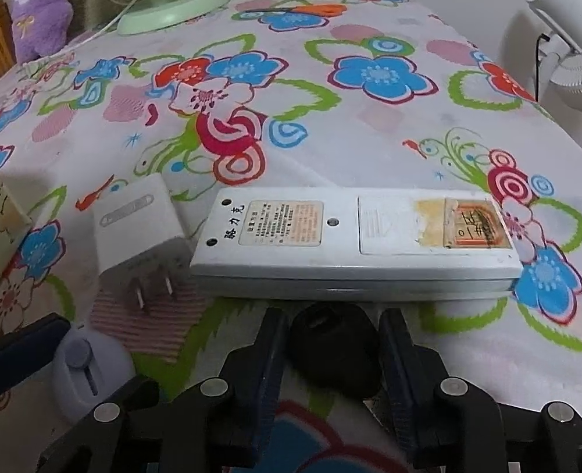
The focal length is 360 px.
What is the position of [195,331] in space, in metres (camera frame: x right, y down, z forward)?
(-0.038, 0.037, 0.133)

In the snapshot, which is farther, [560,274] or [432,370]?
[560,274]

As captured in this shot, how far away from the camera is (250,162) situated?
190 millimetres

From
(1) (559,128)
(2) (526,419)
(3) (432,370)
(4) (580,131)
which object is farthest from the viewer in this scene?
(4) (580,131)

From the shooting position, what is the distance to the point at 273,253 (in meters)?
0.12

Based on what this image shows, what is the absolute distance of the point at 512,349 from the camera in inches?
4.36

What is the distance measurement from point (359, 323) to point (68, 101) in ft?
1.10

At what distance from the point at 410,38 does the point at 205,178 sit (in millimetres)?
253

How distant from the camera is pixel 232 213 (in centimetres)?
13.9

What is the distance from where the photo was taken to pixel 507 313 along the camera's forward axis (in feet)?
0.39

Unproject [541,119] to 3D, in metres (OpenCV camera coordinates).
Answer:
(0.179, -0.086, 0.204)

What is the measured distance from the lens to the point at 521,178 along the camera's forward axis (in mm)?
167

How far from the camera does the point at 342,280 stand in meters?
0.12

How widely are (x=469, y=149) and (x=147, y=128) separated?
0.21m

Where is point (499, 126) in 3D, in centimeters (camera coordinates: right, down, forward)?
(13.5, -7.3, 19.8)

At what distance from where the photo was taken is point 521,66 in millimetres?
623

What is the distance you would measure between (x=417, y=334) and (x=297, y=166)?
0.344 ft

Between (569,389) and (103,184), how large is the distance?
10.04 inches

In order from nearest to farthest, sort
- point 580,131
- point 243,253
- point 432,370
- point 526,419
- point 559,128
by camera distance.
point 526,419 → point 432,370 → point 243,253 → point 559,128 → point 580,131

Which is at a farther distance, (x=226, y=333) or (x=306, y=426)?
(x=226, y=333)

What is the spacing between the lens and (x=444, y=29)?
12.63 inches

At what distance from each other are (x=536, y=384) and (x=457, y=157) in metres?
0.13

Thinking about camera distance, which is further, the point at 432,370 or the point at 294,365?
the point at 294,365
